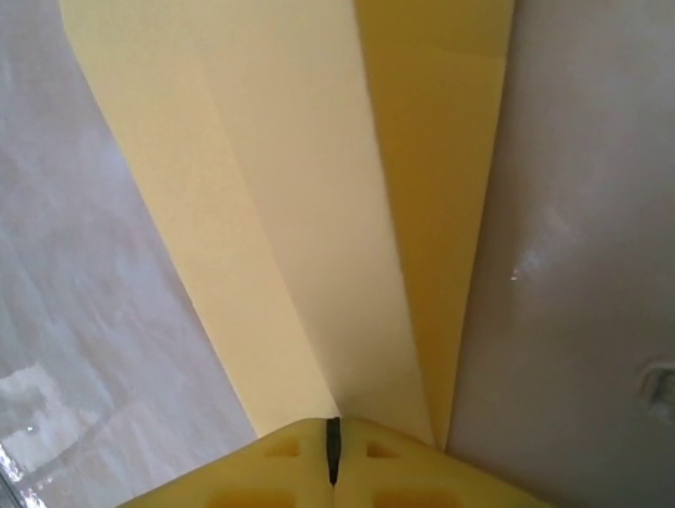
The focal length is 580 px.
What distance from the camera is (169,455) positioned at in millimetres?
141

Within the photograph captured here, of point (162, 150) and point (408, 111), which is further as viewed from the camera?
point (162, 150)

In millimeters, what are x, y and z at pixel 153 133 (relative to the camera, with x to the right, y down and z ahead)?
(-35, -23, 108)

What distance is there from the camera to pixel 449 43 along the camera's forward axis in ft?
0.210

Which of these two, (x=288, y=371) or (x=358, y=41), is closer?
(x=358, y=41)

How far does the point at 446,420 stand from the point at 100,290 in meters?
0.098

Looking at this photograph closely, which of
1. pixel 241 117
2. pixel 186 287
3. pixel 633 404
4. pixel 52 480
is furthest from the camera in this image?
pixel 52 480

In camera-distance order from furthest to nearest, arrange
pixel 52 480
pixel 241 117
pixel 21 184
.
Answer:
pixel 52 480 > pixel 21 184 > pixel 241 117

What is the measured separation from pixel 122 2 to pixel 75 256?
0.071 meters

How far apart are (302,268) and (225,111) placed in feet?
0.092

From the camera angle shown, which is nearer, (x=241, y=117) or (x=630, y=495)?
(x=630, y=495)

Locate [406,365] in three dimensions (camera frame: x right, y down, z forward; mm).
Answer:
(10, 16, 82)

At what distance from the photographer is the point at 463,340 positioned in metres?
0.075

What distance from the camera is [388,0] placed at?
0.219 ft

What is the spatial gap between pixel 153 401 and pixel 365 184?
90 millimetres

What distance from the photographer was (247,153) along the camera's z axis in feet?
0.298

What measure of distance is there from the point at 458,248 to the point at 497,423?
0.077 ft

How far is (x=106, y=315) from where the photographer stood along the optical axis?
0.145 metres

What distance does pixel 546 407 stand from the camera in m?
0.070

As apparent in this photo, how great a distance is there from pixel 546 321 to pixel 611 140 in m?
0.022

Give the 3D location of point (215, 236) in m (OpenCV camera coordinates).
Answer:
(-0.022, -0.003, 0.103)

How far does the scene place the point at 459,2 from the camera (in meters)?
0.062

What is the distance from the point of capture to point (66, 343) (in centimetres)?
16.8
